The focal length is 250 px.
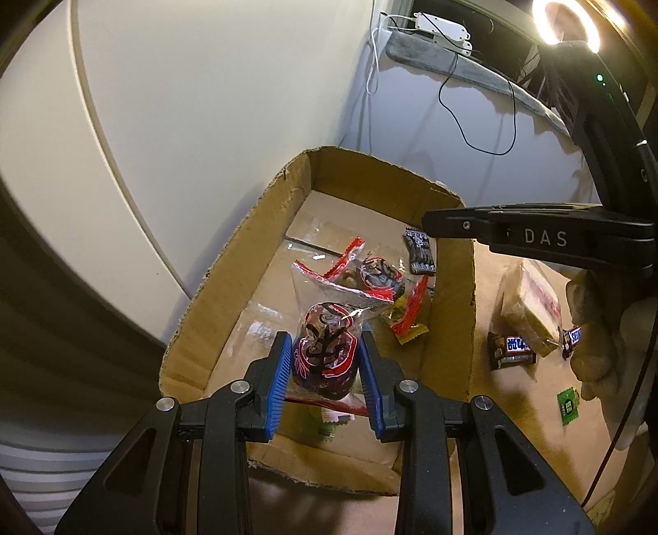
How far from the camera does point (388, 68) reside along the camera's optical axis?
443 millimetres

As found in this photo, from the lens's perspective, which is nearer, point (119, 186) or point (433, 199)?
point (119, 186)

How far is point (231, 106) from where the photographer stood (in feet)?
0.424

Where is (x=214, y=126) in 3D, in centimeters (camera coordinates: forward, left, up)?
(12.5, 6.7, 9.0)

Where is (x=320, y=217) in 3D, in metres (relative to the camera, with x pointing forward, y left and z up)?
(0.255, 0.004, 0.058)

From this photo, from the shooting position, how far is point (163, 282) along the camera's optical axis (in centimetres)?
12.4

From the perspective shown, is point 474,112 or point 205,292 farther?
point 474,112

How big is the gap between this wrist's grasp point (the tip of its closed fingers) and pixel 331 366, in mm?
31

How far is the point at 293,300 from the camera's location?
20.8 cm

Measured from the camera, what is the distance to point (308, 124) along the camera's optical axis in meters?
0.299

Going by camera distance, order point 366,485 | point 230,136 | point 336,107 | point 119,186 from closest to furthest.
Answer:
point 119,186 → point 366,485 → point 230,136 → point 336,107

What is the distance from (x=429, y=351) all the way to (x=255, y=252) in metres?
0.163

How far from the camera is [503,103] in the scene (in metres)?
0.395

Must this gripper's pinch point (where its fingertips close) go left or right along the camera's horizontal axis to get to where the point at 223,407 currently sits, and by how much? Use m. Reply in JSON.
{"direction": "left", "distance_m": 0.031}

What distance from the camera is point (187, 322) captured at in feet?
0.425

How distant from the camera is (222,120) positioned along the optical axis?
0.423 feet

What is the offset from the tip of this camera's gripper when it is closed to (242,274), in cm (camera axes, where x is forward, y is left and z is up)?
(5.0, 6.1, 3.5)

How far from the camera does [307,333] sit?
10.8 cm

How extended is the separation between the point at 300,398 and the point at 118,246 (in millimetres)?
107

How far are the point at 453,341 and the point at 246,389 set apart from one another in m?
0.151

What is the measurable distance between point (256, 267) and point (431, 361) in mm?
160

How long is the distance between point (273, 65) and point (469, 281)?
0.758 feet

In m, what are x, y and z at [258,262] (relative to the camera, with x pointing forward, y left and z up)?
(0.202, 0.053, 0.010)

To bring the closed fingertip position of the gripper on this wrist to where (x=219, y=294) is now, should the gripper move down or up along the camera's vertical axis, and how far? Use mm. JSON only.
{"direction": "up", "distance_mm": 22}

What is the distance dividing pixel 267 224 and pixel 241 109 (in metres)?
0.094

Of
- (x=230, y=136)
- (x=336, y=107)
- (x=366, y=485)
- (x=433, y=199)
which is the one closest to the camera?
(x=366, y=485)

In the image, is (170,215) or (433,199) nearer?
(170,215)
